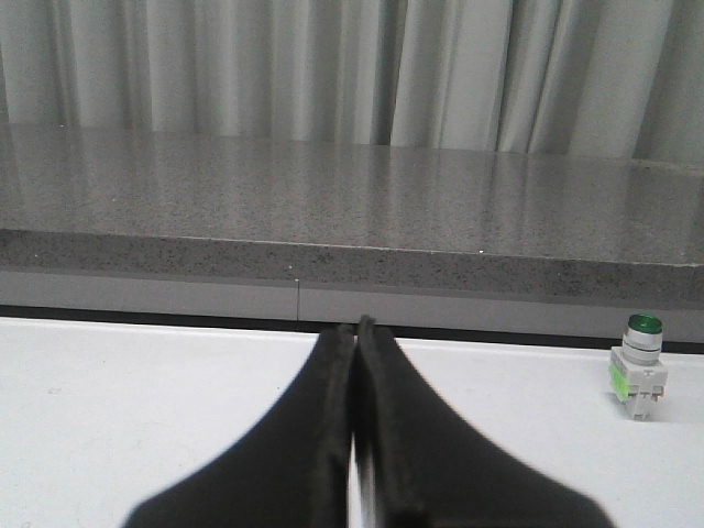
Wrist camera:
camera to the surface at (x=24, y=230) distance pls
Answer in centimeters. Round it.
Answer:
Roughly 52cm
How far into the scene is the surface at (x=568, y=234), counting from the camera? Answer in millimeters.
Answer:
Roughly 579mm
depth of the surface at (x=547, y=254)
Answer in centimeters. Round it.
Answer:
Roughly 52cm
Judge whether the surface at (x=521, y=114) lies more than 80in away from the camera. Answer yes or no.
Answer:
No
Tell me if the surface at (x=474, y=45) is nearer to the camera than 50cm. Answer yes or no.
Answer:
No
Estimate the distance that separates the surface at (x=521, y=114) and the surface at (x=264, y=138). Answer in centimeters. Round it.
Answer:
Roughly 52cm
